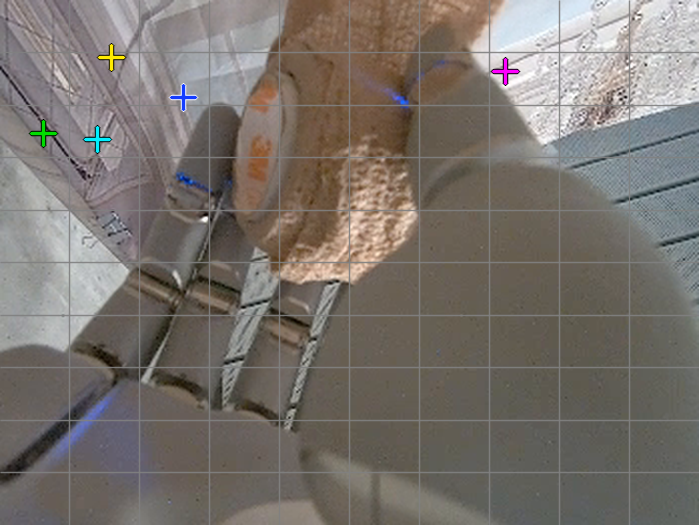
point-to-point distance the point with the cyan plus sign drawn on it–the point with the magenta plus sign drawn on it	519 mm
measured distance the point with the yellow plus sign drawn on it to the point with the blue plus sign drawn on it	91 mm
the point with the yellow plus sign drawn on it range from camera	514 mm
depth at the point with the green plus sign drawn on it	537 mm
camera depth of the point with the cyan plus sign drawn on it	567 mm
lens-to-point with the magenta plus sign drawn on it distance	584 mm
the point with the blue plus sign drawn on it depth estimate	546 mm
